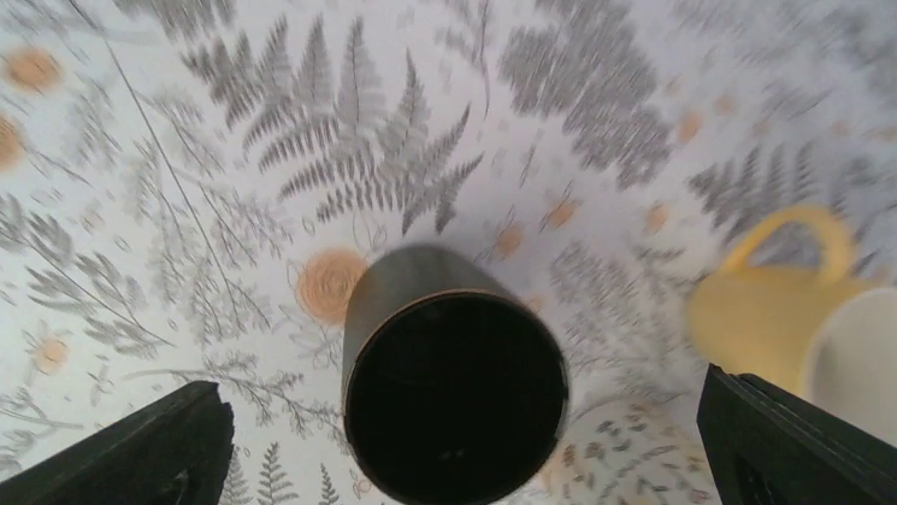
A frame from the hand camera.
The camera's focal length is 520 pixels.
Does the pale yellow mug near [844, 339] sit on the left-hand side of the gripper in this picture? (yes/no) no
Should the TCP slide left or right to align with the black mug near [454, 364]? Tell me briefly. Left.
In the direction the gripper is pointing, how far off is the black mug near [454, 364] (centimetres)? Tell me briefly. Looks like 15.5 cm.
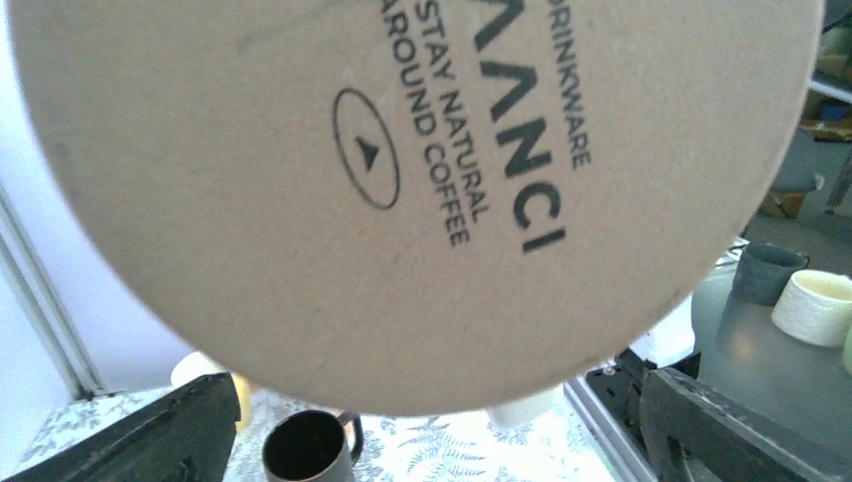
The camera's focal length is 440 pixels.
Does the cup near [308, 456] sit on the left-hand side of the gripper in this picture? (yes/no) yes
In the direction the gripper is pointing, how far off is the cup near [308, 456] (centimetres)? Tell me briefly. Looks like 25.3 cm.
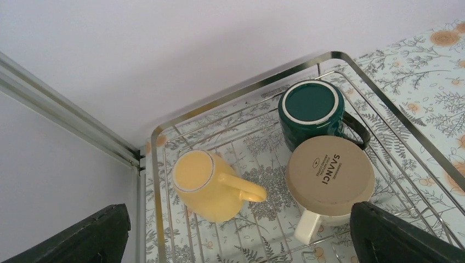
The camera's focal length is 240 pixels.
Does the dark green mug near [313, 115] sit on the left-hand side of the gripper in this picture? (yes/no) no
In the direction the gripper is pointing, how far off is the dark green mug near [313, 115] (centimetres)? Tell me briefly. Looks like 20.1 cm.
